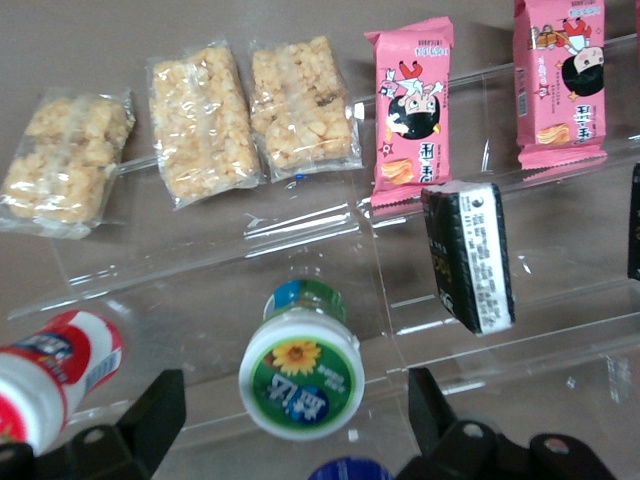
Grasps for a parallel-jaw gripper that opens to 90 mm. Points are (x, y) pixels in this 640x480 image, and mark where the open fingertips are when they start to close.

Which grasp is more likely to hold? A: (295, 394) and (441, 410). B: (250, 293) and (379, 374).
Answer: B

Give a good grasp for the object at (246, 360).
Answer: [[227, 349], [379, 356]]

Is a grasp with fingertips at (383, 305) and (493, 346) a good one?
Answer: No

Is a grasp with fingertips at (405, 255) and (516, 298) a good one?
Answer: Yes

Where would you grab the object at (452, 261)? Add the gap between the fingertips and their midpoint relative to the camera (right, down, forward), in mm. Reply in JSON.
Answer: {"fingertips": [[397, 268], [522, 226]], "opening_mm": 74, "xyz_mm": [76, 4, 216]}

